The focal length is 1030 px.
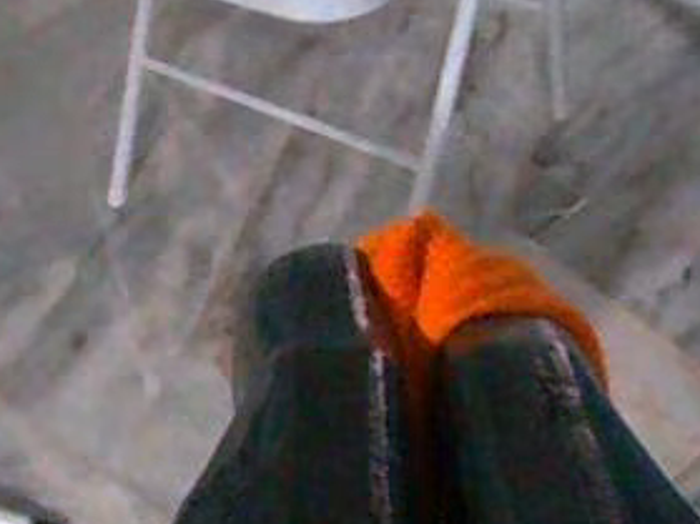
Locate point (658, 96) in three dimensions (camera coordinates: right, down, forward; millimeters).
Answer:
(382, -205, 1274)

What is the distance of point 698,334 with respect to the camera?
1019mm

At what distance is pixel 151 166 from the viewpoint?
4.116 feet

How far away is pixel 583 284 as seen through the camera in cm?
107.7

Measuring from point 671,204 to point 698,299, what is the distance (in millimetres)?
141

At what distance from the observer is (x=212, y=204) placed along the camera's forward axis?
1.199 meters

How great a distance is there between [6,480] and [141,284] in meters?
0.259

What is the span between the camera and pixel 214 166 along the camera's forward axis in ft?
4.085

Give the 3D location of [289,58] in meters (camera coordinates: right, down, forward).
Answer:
(-0.082, -0.275, 1.391)

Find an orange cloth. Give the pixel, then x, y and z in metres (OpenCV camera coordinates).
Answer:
(457, 282), at (0.010, 0.002, 0.092)

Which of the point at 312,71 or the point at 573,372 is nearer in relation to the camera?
the point at 573,372

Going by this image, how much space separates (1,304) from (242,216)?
0.929 ft

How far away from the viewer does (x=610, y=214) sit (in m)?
1.143

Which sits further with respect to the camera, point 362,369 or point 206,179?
point 206,179

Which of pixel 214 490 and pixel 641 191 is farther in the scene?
pixel 641 191

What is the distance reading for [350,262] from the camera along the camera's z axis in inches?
3.49

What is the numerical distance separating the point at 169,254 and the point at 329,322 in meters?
1.086

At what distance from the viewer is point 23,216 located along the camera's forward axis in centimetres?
121.4
